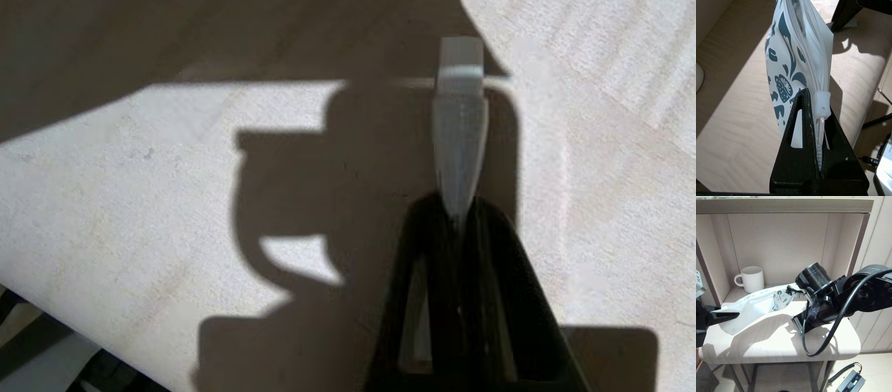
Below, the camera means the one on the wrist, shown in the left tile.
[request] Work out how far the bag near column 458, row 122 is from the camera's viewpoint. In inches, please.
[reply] 4.3 inches
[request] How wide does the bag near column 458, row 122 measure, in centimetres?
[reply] 1.2 centimetres
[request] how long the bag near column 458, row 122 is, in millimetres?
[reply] 43 millimetres
